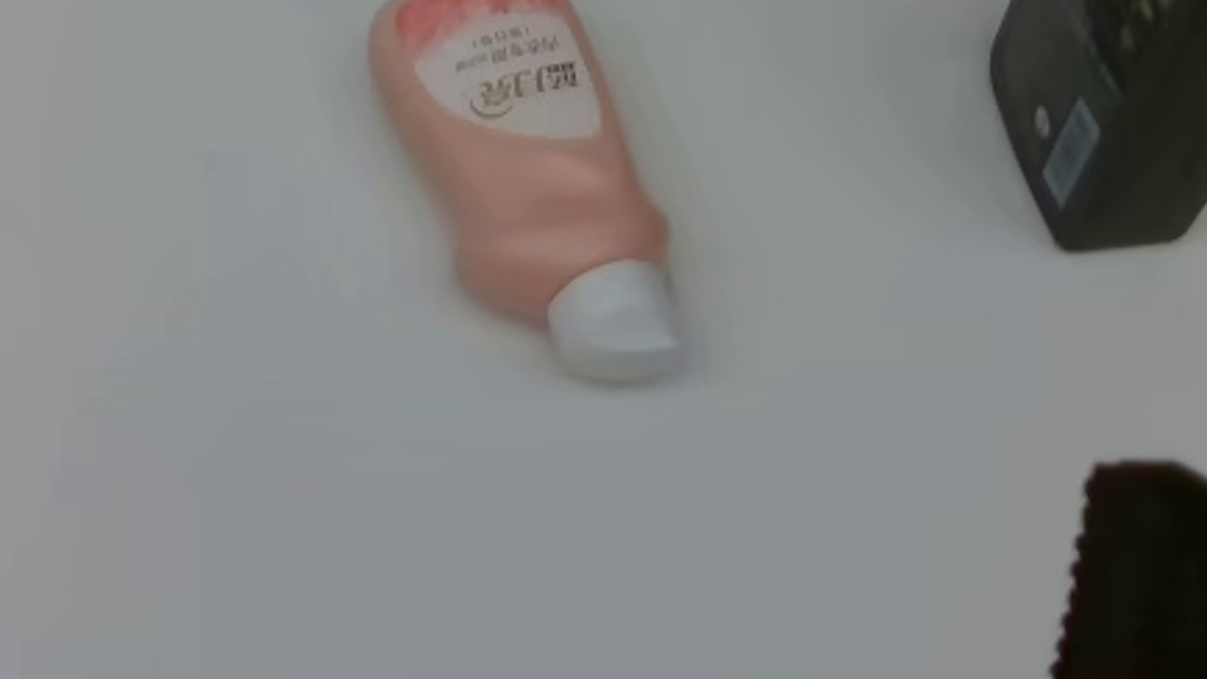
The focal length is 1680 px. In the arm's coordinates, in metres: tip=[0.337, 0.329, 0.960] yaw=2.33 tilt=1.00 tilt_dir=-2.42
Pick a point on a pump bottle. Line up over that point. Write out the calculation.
Pump bottle: at (1169, 34)
Spot straight below the gripper: below the picture
Offset right in the picture ≈ 0.152 m
Offset up in the picture ≈ 0.167 m
Picture right, in the arm's axes = (cos(yaw), sin(yaw)) = (cos(2.33), sin(2.33)) = (-0.688, 0.725)
Picture up, in the arm's axes = (-sin(yaw), cos(yaw)) = (-0.725, -0.688)
Move = offset right × picture right + offset up × picture up = 0.152 × (-0.688, 0.725) + 0.167 × (-0.725, -0.688) = (-0.226, -0.005) m
Goal = tip + move = (0.337, 0.329) + (-0.226, -0.005) = (0.111, 0.324) m
Distance to move = √((-0.226)² + (-0.005)²) = 0.226 m
Lined up to begin with (within 0.02 m)? 0.226 ≥ 0.02, so no
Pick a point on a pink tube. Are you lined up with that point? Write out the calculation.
Pink tube: at (529, 173)
Spot straight below the gripper: below the picture
Offset right in the picture ≈ 0.023 m
Offset up in the picture ≈ 0.168 m
Picture right, in the arm's axes = (cos(yaw), sin(yaw)) = (cos(2.33), sin(2.33)) = (-0.688, 0.725)
Picture up, in the arm's axes = (-sin(yaw), cos(yaw)) = (-0.725, -0.688)
Move = offset right × picture right + offset up × picture up = 0.023 × (-0.688, 0.725) + 0.168 × (-0.725, -0.688) = (-0.138, -0.099) m
Goal = tip + move = (0.337, 0.329) + (-0.138, -0.099) = (0.199, 0.230) m
Distance to move = √((-0.138)² + (-0.099)²) = 0.170 m
Lined up (within 0.02 m)? 0.170 ≥ 0.02, so no
